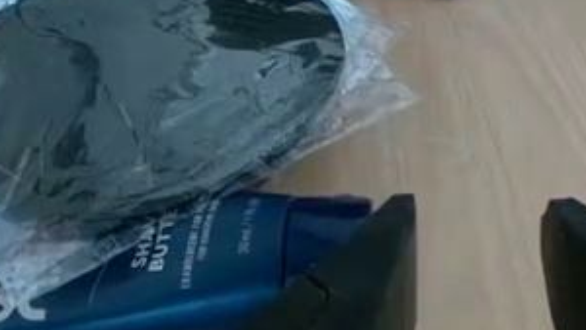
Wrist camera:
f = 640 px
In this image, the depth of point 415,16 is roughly 23.0 cm.
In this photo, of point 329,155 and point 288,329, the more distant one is point 329,155.
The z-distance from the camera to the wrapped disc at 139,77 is 16.4 cm.
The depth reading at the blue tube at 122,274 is 14.4 cm.
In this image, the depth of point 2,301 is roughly 15.0 cm.
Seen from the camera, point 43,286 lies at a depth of 14.4 cm.
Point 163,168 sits 15.2 cm from the camera.
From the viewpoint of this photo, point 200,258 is 14.0 cm away.
